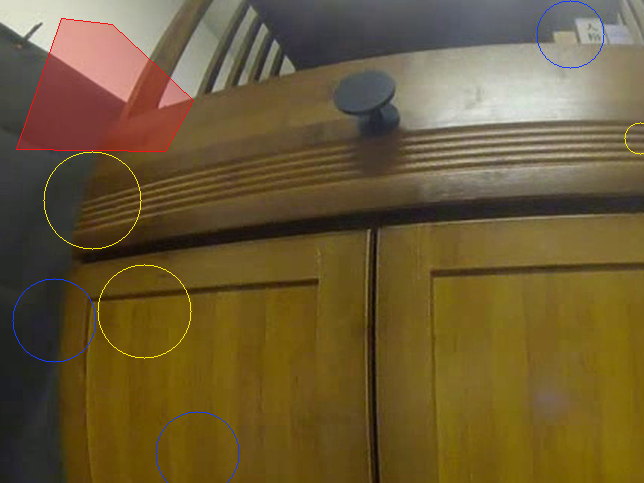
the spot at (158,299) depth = 13 inches
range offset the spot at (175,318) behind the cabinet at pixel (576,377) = 4 inches
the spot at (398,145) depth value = 12 inches
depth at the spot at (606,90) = 11 inches
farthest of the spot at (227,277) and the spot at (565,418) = the spot at (227,277)
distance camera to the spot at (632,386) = 8 inches
